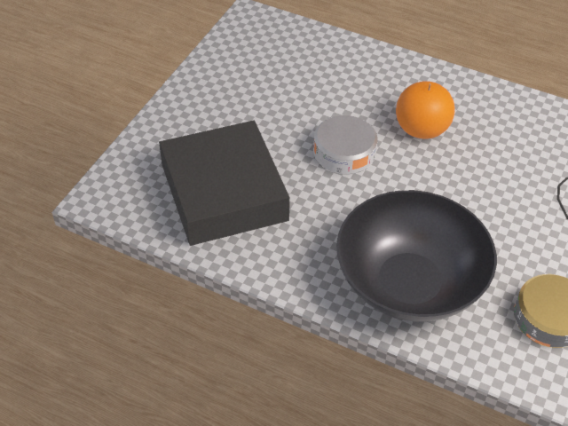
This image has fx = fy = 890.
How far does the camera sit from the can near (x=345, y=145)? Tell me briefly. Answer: 1177 mm or so.
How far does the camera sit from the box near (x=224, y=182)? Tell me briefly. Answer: 1115 mm or so.
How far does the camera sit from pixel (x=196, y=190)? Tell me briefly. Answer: 1106 mm or so.
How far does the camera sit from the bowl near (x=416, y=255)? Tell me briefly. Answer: 1099 mm or so.
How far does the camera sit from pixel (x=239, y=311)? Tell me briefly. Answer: 1907 mm or so.
